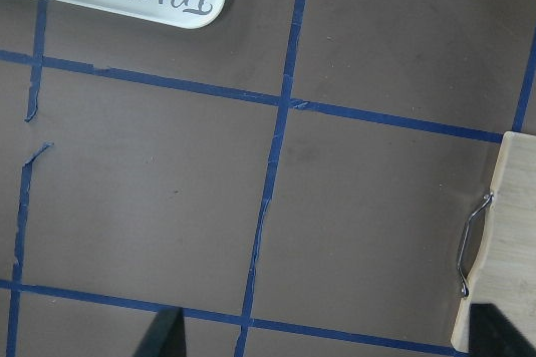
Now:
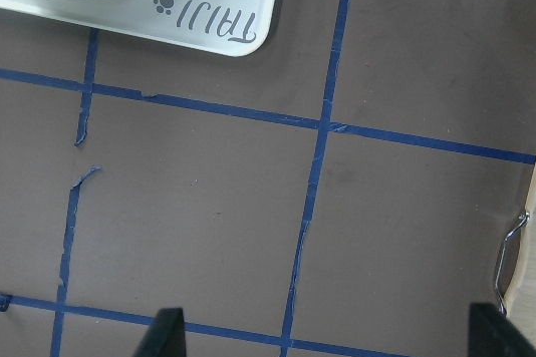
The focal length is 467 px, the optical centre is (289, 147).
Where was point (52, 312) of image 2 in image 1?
[8, 291]
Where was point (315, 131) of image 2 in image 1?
[275, 108]
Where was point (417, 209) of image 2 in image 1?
[379, 188]
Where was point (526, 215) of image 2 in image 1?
[490, 194]
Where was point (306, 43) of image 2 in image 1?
[265, 15]
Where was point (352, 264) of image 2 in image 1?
[313, 243]
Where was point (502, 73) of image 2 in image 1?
[469, 49]
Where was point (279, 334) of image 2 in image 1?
[239, 313]
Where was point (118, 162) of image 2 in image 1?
[71, 139]
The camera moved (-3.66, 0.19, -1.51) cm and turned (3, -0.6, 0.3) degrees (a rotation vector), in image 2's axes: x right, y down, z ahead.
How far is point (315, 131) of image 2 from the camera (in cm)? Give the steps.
In image 1: (275, 108)
Lens distortion: small
With the camera's turn undone = (275, 108) rotated by (-3, 0.6, -0.3) degrees = (280, 133)
Parallax in x = 280 − 315 = -35 px
Pixels from centre = 280 − 289 = -9 px
Depth = (focal length × move right − pixels from centre × move ahead) / parallax = (467 × (-3.66) − (-9) × (-1.51)) / (-35) = (-1709.22 − 13.59) / (-35) = -1722.81 / (-35) = 49.2 cm
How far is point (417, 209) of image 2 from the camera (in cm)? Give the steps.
In image 1: (379, 188)
Lens distortion: small
With the camera's turn undone = (379, 188) rotated by (-3, 0.6, -0.3) degrees = (385, 212)
Parallax in x = 385 − 417 = -32 px
Pixels from centre = 385 − 289 = 96 px
Depth = (focal length × move right − pixels from centre × move ahead) / parallax = (467 × (-3.66) − 96 × (-1.51)) / (-32) = (-1709.22 − (-144.96)) / (-32) = -1564.26 / (-32) = 48.9 cm
